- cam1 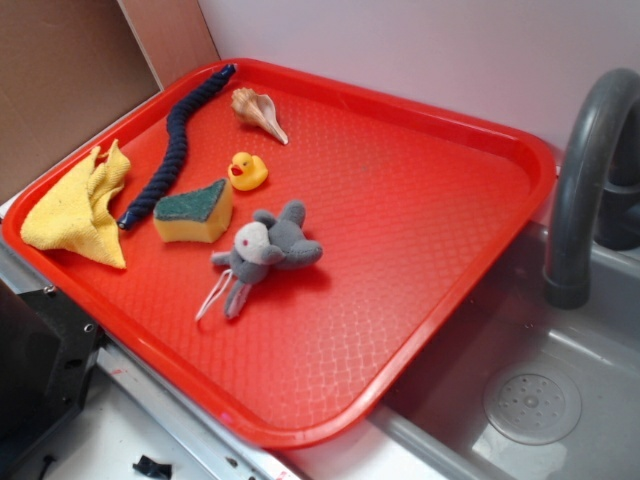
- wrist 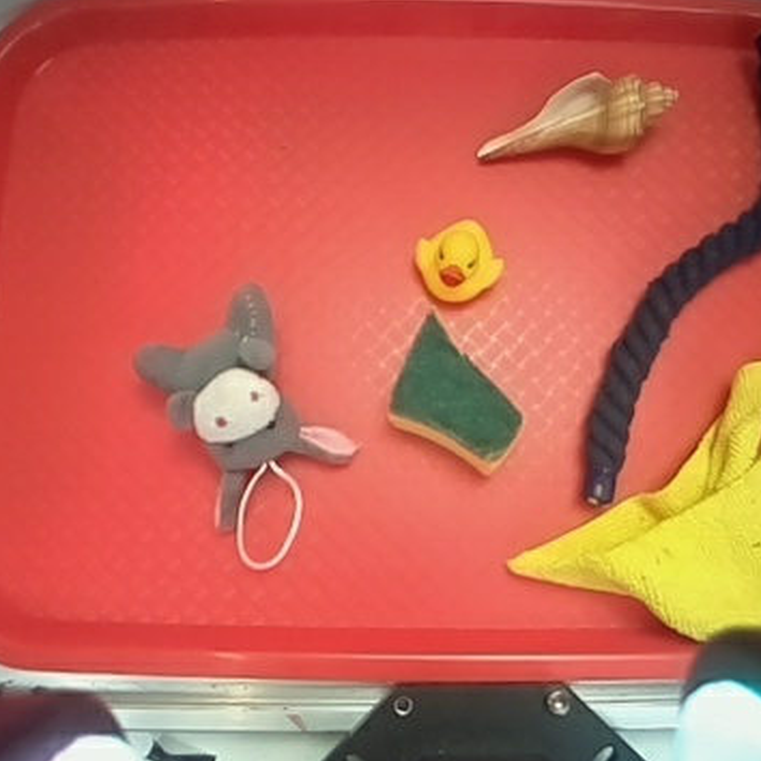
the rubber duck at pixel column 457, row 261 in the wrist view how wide ~1.3 in
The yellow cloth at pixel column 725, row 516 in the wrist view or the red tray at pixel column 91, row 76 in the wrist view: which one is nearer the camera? the yellow cloth
